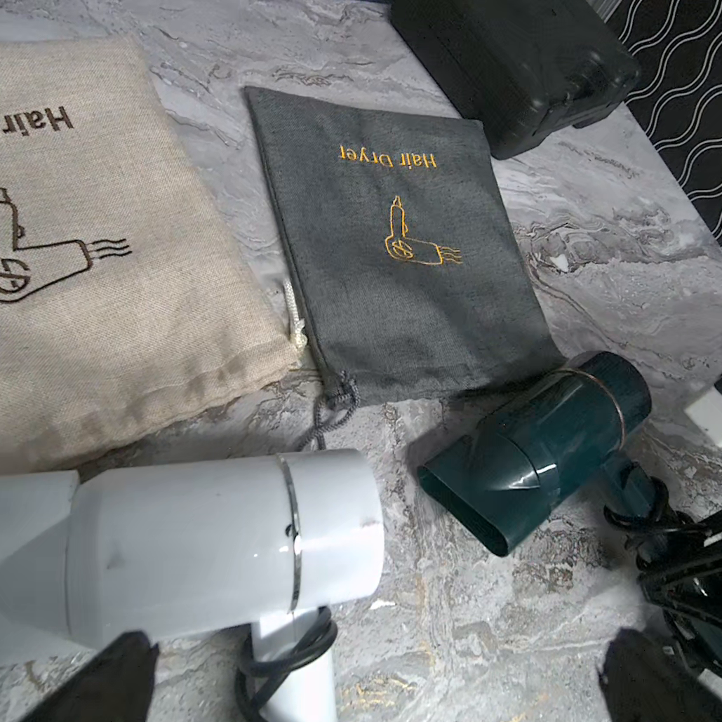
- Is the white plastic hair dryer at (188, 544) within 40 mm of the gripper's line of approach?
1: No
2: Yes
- 1
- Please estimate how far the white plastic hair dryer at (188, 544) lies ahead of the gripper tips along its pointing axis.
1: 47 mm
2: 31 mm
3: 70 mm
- 3
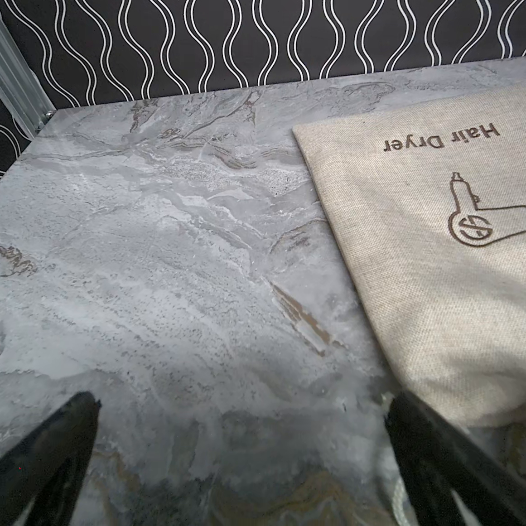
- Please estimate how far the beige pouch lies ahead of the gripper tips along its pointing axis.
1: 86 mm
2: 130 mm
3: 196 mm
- 1
